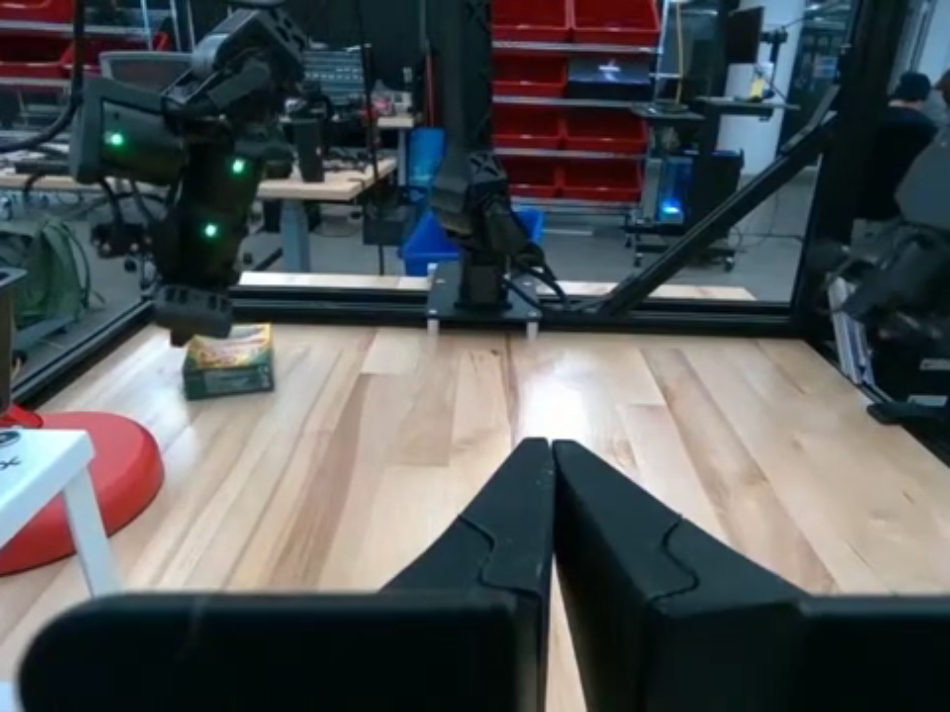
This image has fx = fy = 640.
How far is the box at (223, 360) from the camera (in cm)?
52.5
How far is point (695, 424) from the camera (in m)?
0.531
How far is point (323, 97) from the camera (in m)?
2.268
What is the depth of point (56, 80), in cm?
354.9
